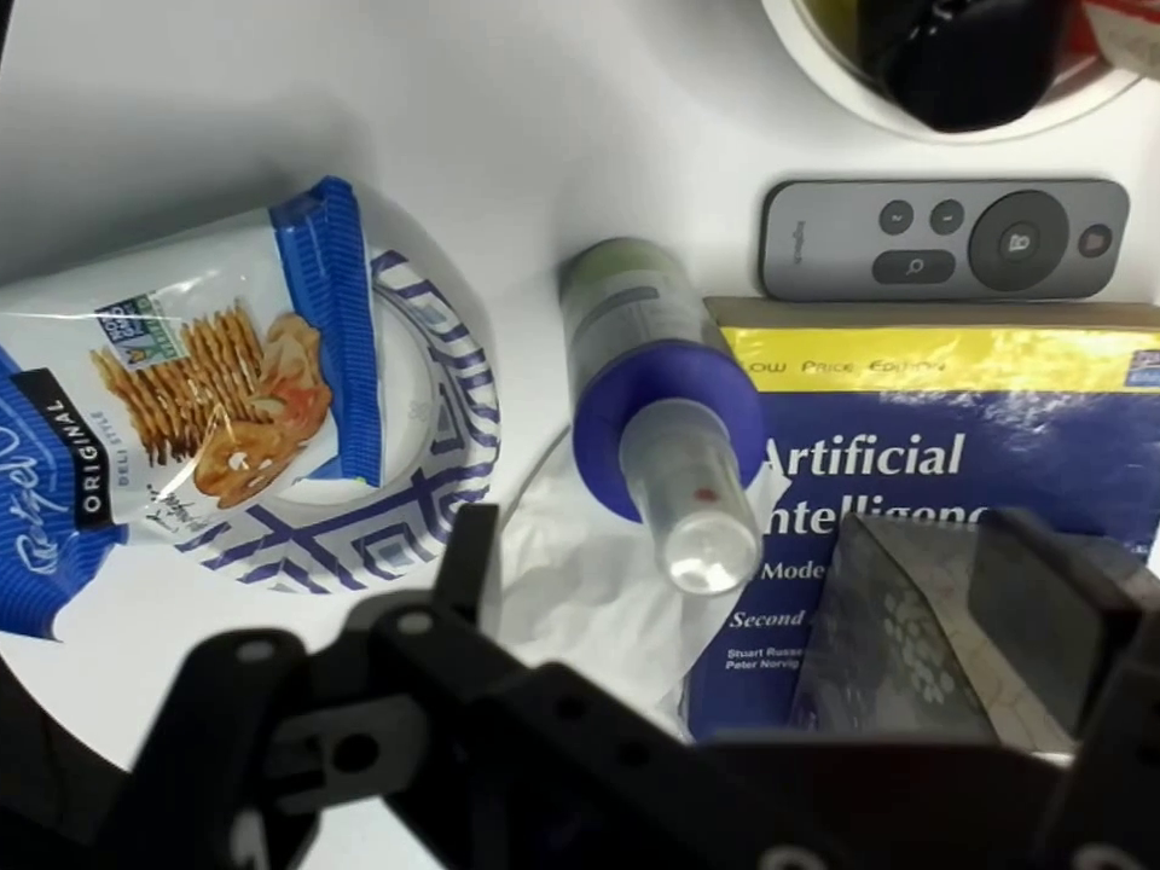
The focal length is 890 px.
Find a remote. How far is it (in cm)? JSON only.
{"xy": [947, 241], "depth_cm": 33.5}
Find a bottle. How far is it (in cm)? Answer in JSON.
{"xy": [663, 376], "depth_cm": 21.6}
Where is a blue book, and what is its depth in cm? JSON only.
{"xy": [973, 442], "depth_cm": 33.2}
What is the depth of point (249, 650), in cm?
10.6
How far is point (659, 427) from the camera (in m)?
0.206
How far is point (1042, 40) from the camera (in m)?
0.241
